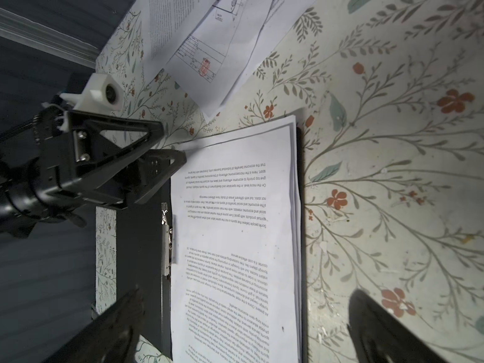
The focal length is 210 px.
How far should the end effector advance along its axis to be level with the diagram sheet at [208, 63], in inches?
10.2 inches
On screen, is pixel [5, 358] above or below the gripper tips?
below
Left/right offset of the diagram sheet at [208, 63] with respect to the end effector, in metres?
left 0.048 metres
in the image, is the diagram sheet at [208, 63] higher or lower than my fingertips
higher
